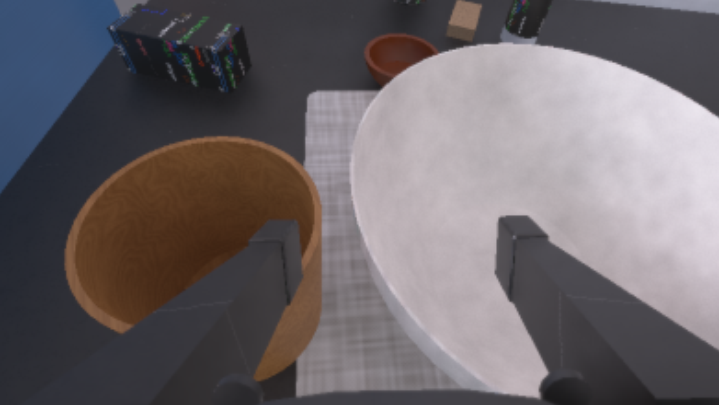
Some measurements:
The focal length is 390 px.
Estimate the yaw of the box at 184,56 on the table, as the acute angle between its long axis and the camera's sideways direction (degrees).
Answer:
14
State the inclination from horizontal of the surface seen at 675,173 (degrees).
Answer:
70
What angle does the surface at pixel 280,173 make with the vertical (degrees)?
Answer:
3
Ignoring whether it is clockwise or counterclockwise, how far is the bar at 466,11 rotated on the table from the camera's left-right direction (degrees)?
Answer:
72
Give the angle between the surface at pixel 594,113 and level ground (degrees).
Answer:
72
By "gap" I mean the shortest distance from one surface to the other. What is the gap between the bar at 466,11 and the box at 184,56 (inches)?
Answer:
9.2
